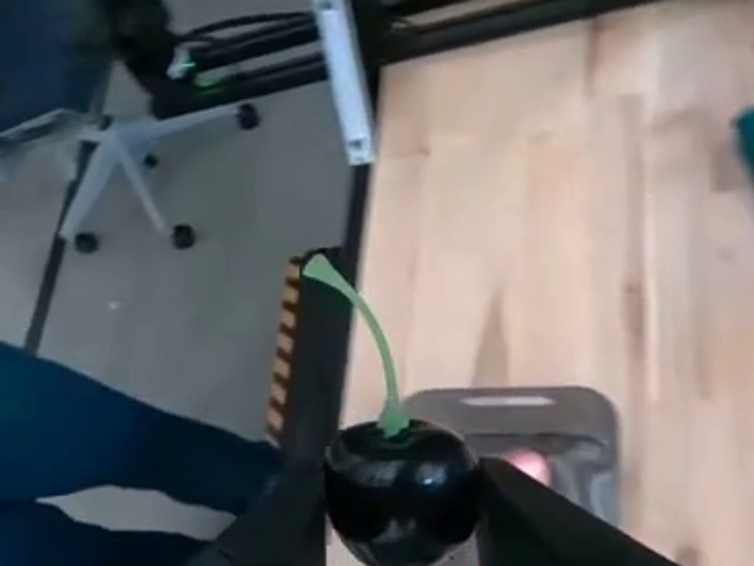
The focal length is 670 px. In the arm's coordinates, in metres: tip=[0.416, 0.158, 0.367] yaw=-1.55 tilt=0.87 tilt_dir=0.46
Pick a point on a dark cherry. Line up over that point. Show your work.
Dark cherry: at (403, 478)
Going straight down, the gripper lands at: (410, 486)
Error right in the image ≈ 0.003 m
Error up in the image ≈ -0.002 m
Image right, in the arm's axes = (cos(yaw), sin(yaw)) = (cos(-1.55), sin(-1.55)) = (0.021, -1.000)
Image up, in the arm's axes = (-sin(yaw), cos(yaw)) = (1.000, 0.021)
Move = error right · image right + error up · image up = 0.003 · (0.021, -1.000) + (-0.002) · (1.000, 0.021) = (-0.002, -0.003) m
New position = tip + move = (0.416, 0.158) + (-0.002, -0.003) = (0.414, 0.155) m
Length of the move = √((-0.002)² + (-0.003)²) = 0.004 m
Lined up before moving (within 0.02 m)? 0.004 < 0.02, so yes
